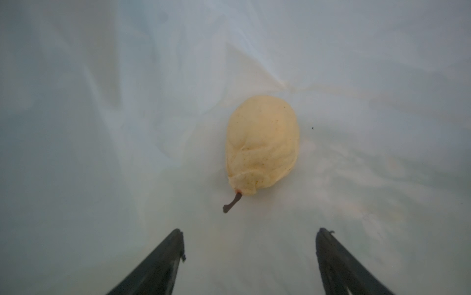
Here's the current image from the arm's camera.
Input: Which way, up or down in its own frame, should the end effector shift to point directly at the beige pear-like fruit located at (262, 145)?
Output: For pointing at the beige pear-like fruit located at (262, 145), the required vertical shift in the tool frame is up.
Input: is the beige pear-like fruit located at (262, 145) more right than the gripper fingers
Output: Yes
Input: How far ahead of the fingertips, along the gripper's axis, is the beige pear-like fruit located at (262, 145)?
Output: The beige pear-like fruit located at (262, 145) is 5.4 cm ahead.
